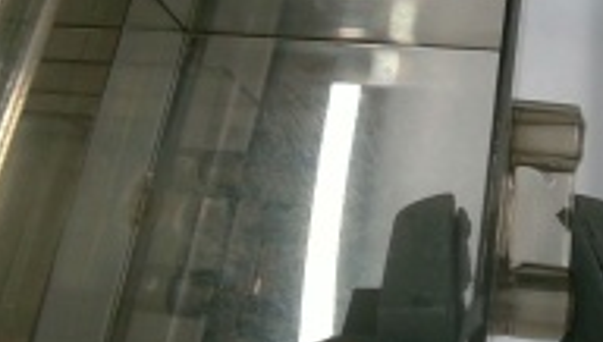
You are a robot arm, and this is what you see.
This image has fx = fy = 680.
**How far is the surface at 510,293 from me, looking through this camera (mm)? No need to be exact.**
Around 90 mm.

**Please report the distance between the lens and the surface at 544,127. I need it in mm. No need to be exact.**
95 mm or so.

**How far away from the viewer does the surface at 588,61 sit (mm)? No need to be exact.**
The depth is 187 mm.

